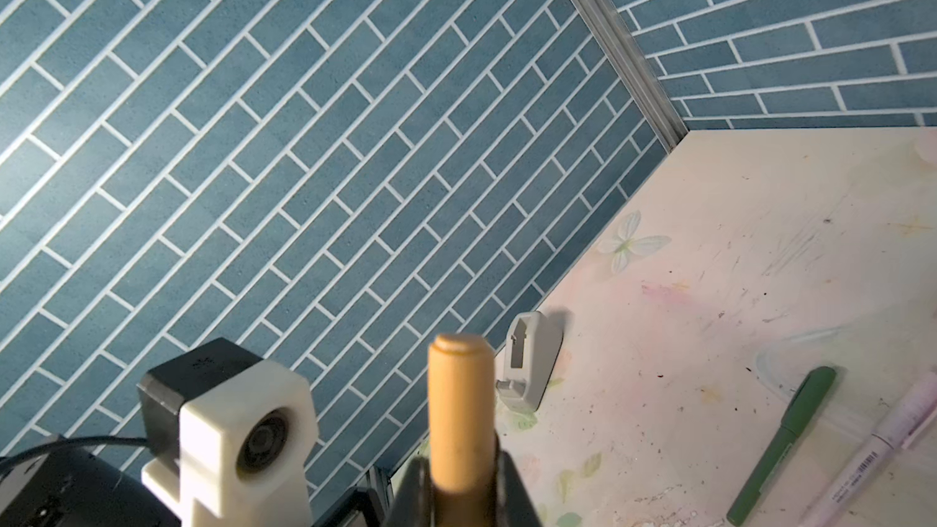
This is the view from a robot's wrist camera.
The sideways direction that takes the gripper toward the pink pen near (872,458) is right.
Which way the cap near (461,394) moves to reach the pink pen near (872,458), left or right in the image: right.
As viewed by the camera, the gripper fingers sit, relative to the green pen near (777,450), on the left.
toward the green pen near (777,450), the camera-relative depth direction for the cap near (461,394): farther
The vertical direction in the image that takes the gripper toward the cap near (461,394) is up.
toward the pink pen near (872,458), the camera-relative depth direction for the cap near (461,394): farther
